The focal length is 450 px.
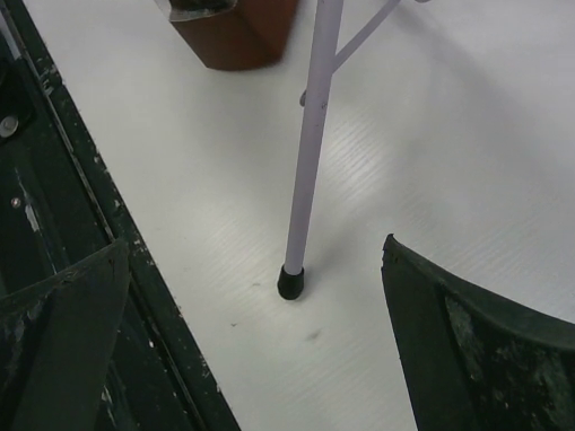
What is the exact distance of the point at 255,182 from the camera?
1.268 ft

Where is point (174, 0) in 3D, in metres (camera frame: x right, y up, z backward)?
(-0.088, 0.168, -0.335)

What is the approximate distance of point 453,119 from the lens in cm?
34.3

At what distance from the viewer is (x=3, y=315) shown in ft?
0.284

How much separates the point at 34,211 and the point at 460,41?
0.448 m

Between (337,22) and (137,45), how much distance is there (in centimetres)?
33.1

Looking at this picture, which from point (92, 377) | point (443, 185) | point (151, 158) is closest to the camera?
point (92, 377)

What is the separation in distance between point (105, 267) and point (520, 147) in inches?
11.84

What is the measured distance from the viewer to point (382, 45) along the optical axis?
0.379 m

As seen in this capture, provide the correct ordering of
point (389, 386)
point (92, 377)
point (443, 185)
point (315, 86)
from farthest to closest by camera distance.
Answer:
point (443, 185) → point (389, 386) → point (315, 86) → point (92, 377)

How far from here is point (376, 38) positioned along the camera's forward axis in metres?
0.382

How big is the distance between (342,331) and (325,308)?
0.021m

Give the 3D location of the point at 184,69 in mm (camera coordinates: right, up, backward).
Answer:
(-106, 151, -447)

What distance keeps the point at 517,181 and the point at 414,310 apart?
0.242 meters

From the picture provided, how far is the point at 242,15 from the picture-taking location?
34.8cm

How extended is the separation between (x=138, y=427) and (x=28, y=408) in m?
0.317

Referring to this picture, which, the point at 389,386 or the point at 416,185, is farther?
the point at 416,185

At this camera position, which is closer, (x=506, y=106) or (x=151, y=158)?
(x=506, y=106)

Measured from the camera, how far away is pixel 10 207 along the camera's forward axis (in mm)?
477

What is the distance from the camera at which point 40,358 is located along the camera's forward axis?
9.2 cm

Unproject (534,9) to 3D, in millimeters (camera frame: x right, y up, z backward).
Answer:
(193, 161, -343)

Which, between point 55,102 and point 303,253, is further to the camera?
point 55,102

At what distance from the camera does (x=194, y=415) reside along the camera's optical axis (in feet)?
1.168
